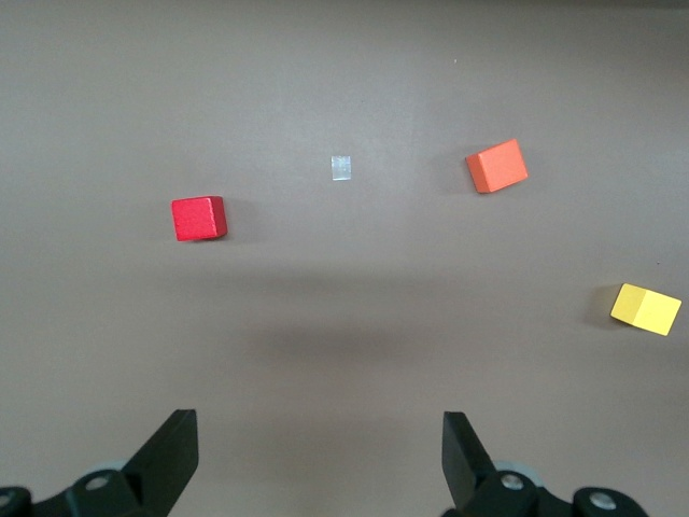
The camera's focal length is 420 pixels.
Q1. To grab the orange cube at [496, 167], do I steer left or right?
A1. right

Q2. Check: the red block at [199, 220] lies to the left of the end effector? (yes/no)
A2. Yes.

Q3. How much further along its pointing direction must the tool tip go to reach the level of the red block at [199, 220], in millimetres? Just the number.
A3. 338

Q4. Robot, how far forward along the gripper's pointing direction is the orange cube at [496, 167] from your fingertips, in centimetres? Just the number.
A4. 35

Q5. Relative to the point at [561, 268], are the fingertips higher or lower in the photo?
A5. Lower.

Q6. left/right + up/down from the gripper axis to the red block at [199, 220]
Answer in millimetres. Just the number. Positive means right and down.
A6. (-166, -84)

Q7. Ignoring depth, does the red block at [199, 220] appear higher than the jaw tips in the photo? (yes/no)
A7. Yes.

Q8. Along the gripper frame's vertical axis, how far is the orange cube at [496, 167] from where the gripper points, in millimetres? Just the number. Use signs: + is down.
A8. -146

